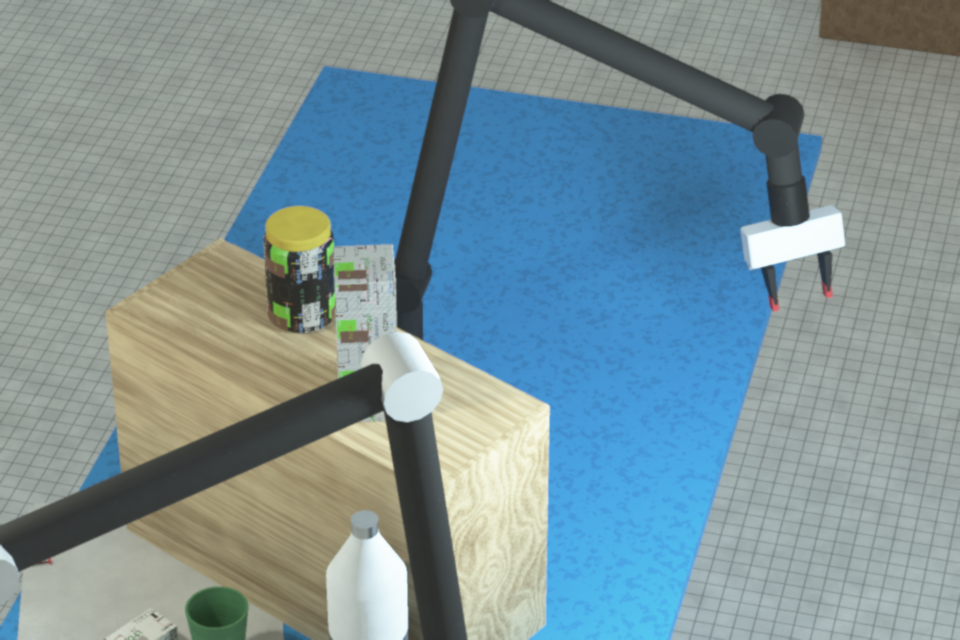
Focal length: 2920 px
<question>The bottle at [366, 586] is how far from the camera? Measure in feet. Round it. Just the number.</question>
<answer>10</answer>
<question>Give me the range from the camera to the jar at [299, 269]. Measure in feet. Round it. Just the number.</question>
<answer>11</answer>
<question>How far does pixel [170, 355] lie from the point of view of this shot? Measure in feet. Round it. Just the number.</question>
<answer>11</answer>
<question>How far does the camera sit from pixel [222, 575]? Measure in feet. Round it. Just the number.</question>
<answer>12</answer>
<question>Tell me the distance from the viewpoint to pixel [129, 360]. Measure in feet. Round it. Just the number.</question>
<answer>11</answer>
